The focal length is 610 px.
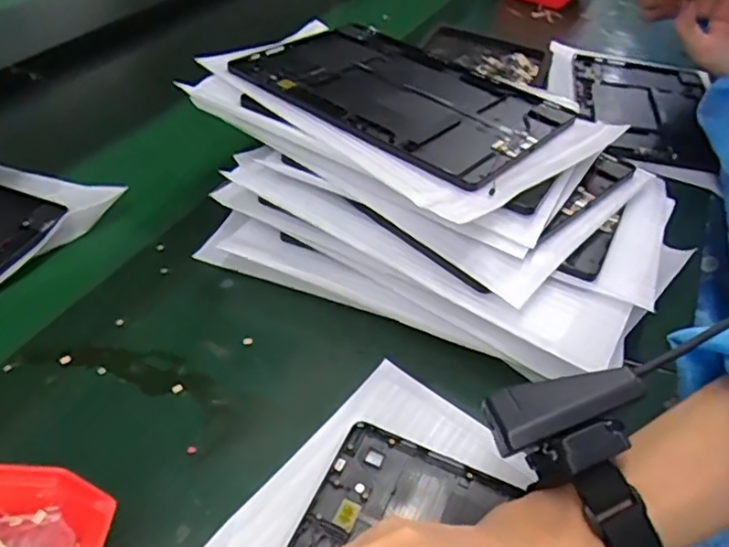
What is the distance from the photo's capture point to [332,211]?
1.381ft

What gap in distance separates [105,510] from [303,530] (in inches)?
3.75

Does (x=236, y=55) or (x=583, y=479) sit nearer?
(x=583, y=479)

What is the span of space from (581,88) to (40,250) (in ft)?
1.92

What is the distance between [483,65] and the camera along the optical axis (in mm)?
714

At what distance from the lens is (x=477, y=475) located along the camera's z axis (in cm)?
33.6

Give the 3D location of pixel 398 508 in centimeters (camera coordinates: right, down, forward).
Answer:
(1.8, 12.5, 32.5)

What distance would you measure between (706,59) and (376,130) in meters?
0.38

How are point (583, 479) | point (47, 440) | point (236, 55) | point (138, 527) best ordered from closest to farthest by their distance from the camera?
point (583, 479) < point (138, 527) < point (47, 440) < point (236, 55)

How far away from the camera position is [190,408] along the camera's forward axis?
36.2cm

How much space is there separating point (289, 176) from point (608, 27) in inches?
24.89

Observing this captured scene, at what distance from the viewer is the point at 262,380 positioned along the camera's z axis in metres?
0.38

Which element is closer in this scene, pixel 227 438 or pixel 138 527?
pixel 138 527

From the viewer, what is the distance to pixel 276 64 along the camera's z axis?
50.1cm

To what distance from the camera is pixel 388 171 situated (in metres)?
0.39

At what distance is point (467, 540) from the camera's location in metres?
0.26

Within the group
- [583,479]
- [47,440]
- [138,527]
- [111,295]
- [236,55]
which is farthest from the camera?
[236,55]

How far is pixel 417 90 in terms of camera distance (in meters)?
0.49

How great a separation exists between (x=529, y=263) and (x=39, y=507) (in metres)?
0.29

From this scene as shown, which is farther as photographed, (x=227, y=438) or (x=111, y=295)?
(x=111, y=295)

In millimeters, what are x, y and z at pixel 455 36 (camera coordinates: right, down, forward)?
(112, -291, 749)

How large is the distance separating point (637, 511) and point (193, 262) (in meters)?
0.33

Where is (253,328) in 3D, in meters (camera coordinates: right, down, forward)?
(-0.074, 0.037, 0.411)
